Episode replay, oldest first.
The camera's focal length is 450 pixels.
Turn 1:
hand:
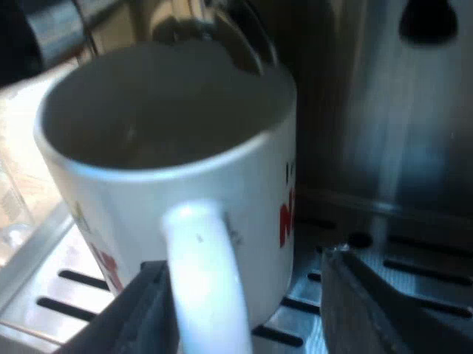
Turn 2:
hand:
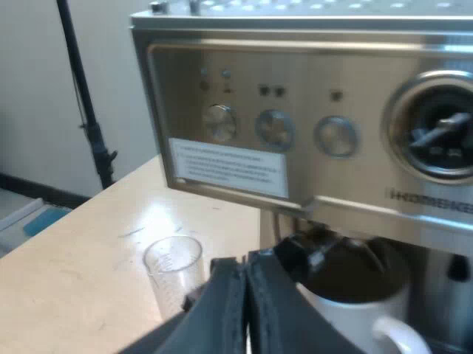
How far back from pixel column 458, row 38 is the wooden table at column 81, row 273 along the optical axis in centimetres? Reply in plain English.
From the viewpoint, the wooden table at column 81, row 273 is farther than pixel column 458, row 38 by approximately 39.8 cm.

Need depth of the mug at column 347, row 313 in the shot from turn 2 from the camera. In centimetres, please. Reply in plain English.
The distance from the camera to the mug at column 347, row 313 in the shot from turn 2 comes out to 28.7 cm.

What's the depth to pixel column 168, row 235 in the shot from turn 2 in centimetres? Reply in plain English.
Pixel column 168, row 235 in the shot from turn 2 has a depth from the camera of 61.6 cm.

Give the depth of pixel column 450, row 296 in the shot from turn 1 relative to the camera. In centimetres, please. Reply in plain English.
Pixel column 450, row 296 in the shot from turn 1 appears at a camera distance of 19.2 cm.

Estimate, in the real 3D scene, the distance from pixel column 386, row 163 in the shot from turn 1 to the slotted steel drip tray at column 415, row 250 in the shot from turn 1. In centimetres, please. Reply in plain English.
Measured in 3D, the distance from pixel column 386, row 163 in the shot from turn 1 to the slotted steel drip tray at column 415, row 250 in the shot from turn 1 is 4.3 cm.

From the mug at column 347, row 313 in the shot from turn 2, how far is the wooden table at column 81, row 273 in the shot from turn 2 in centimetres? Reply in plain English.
The estimated distance from the wooden table at column 81, row 273 in the shot from turn 2 to the mug at column 347, row 313 in the shot from turn 2 is 38.3 cm.

